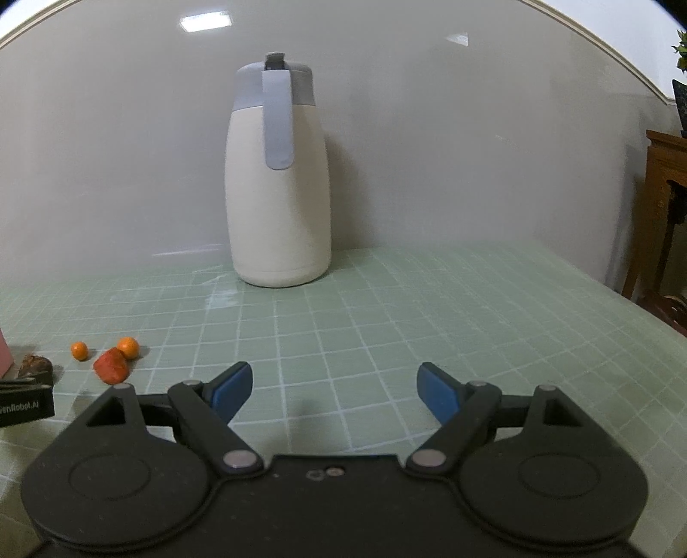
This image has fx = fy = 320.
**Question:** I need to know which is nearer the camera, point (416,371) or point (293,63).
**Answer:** point (416,371)

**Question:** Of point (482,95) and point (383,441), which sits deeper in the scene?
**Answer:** point (482,95)

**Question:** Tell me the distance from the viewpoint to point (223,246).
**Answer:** 18.3in

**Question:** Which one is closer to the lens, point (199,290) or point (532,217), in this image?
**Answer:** point (199,290)

